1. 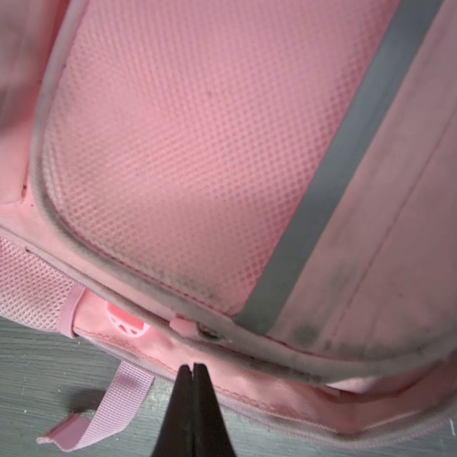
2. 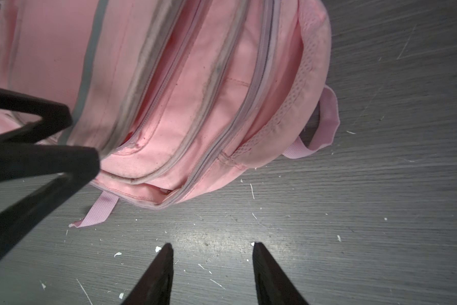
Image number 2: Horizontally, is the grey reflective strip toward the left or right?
left
